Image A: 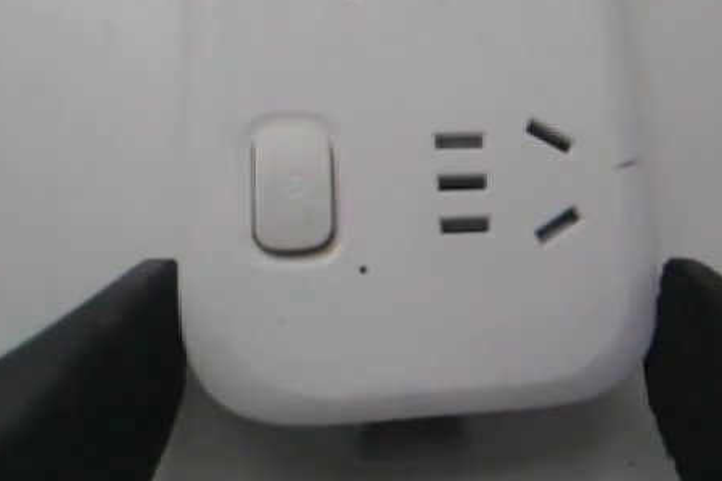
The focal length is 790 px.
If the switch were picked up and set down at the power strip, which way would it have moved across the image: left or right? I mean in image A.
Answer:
Right
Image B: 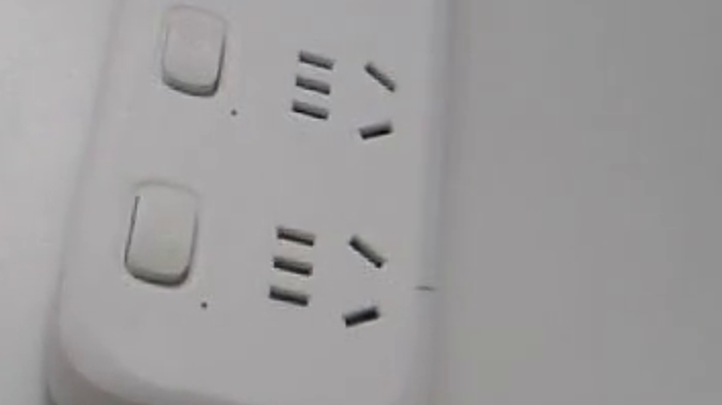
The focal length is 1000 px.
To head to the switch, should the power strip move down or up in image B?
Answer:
Up
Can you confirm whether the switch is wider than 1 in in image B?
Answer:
Nope
